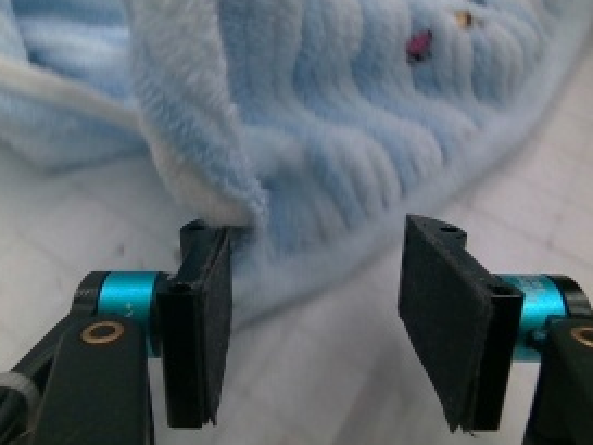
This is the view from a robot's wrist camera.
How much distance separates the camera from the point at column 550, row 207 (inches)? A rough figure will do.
6
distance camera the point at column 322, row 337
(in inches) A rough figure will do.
4
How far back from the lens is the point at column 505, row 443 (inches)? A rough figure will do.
4
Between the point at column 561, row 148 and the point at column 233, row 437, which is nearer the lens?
point at column 233, row 437
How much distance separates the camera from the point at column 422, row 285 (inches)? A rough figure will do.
3
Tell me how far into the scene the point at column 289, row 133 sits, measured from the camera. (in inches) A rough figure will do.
5
